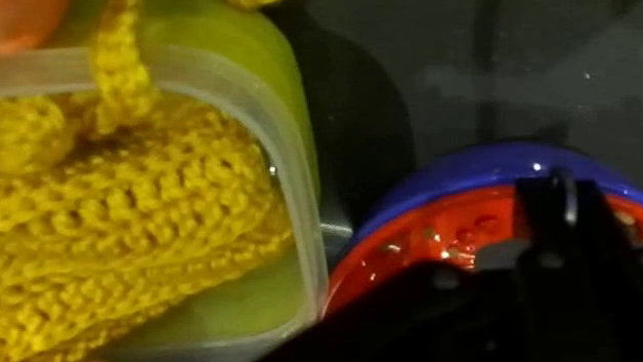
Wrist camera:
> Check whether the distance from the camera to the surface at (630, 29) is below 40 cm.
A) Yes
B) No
A)
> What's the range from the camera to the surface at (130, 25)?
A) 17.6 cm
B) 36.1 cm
A)
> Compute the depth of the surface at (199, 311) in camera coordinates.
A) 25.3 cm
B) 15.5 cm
A)
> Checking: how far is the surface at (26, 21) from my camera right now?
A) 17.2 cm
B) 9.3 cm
A)
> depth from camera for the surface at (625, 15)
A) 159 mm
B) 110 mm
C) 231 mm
C)
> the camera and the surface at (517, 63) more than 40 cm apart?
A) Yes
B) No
B)
